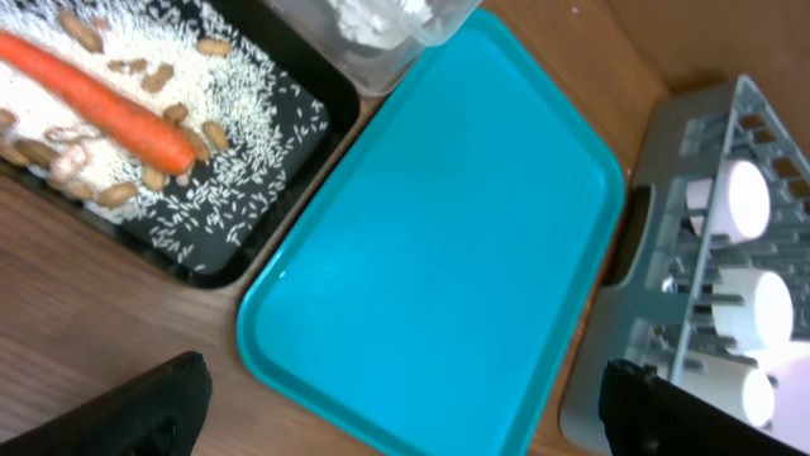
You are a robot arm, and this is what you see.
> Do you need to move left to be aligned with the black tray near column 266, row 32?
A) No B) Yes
B)
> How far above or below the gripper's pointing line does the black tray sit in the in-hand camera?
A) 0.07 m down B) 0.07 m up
B)
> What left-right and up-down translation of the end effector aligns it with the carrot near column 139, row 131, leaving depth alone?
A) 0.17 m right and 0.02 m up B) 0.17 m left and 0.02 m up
B)
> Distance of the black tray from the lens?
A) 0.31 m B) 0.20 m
A)
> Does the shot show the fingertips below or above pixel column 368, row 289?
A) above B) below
B)
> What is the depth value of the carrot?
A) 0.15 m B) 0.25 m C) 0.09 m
B)
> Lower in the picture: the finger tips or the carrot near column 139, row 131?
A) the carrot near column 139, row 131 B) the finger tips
B)
